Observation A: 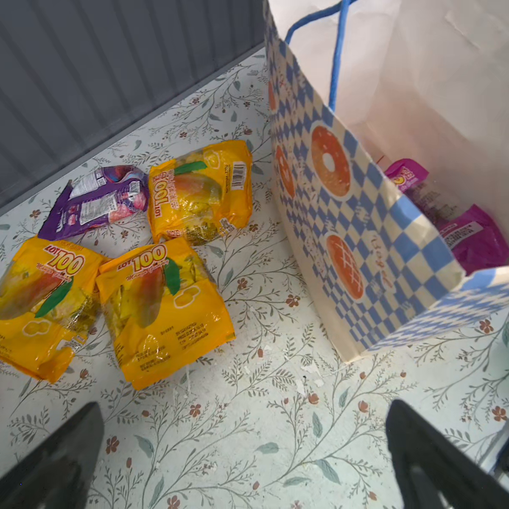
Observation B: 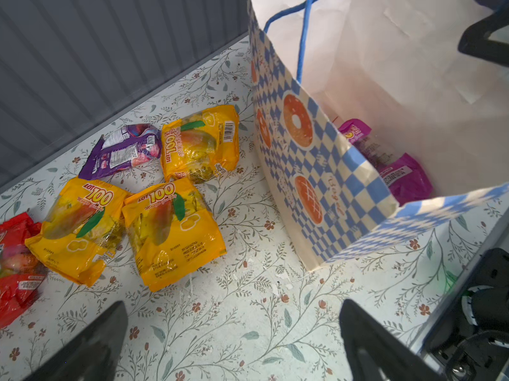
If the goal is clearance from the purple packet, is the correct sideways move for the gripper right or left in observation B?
right
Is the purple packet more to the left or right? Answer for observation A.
left
